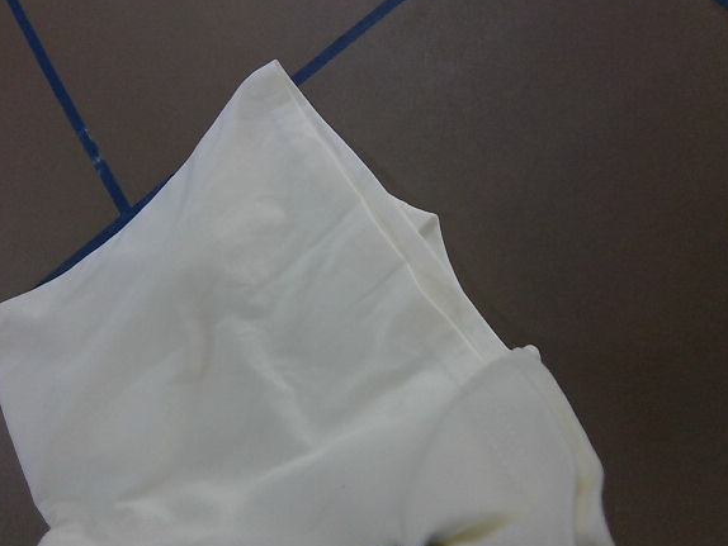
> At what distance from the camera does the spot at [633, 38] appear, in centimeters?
35.7
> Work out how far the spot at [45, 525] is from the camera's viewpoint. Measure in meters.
0.398
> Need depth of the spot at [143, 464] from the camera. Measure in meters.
0.381
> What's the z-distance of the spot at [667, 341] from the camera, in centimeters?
31.3
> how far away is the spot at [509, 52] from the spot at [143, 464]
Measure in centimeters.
35.7
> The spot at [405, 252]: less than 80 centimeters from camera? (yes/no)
Yes.
